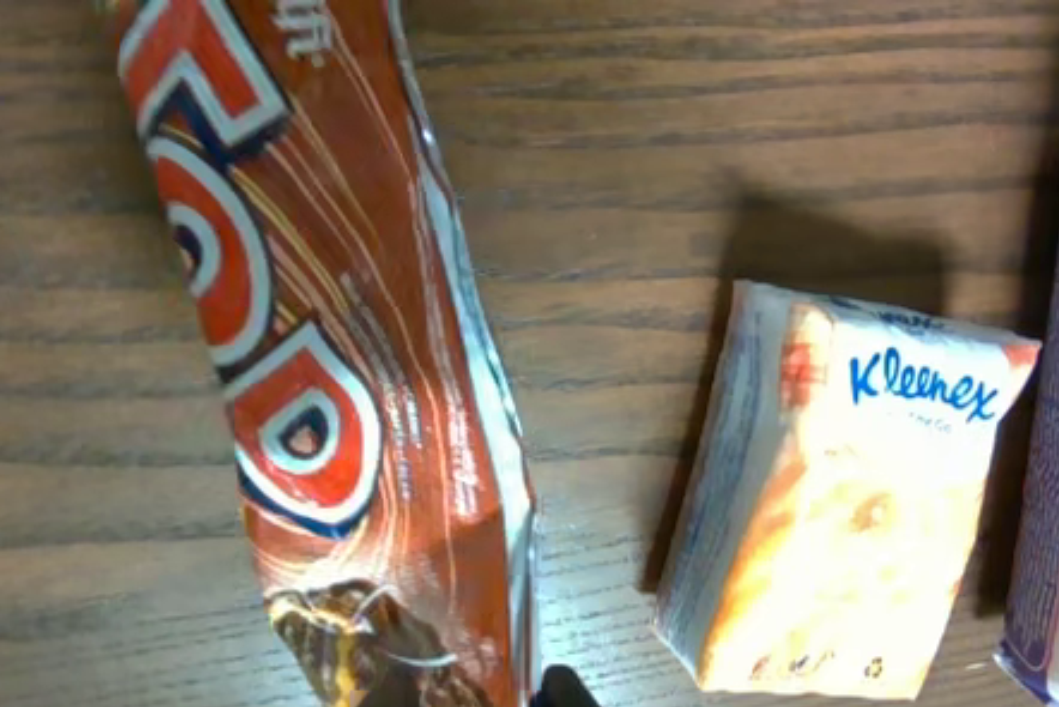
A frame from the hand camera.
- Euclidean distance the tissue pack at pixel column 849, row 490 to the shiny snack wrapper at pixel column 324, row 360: 3 inches
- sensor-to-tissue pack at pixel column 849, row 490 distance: 5 inches
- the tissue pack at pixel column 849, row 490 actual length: 3 inches
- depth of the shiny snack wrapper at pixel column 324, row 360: 4 inches
